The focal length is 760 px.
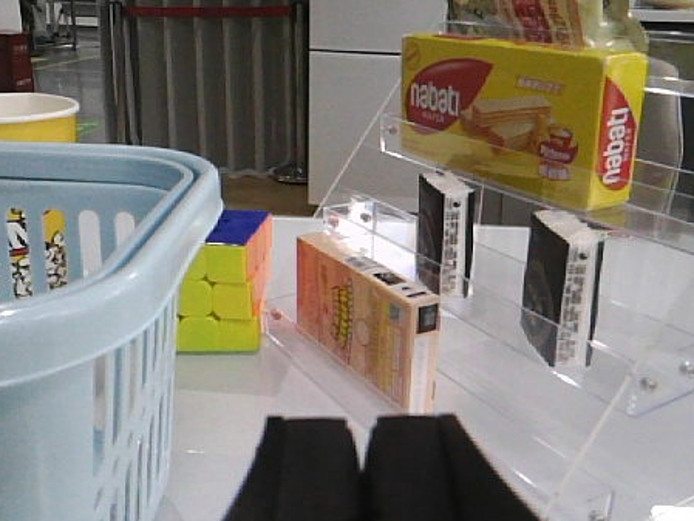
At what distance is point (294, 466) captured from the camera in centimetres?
9.9

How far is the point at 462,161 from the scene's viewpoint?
21.37 inches

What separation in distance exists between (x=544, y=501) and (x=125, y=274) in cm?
29.8

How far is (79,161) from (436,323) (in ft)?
0.762

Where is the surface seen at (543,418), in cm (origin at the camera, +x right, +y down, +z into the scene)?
(13.3, 10.7, 51.6)

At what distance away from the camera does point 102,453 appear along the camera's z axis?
11.02 inches

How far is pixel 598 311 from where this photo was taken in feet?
1.371

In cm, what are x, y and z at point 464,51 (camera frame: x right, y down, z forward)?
(8.0, -14.2, 52.1)

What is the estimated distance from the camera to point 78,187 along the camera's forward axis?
39.9 centimetres

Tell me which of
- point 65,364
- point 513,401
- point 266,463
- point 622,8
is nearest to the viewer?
point 266,463

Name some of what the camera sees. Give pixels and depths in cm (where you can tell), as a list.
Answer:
- similar dark pack (442, 235): 48.9 cm
- orange box (360, 317): 52.2 cm
- acrylic rack (663, 362)
- puzzle cube (223, 283): 56.0 cm
- tissue (561, 289): 40.4 cm

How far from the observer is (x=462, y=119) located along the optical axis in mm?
534

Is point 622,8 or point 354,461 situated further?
point 622,8

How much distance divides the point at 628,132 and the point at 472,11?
0.171 metres

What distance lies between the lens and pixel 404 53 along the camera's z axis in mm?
581

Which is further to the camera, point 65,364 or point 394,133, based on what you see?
point 394,133

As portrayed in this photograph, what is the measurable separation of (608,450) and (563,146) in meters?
0.194

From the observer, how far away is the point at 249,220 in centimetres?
60.5
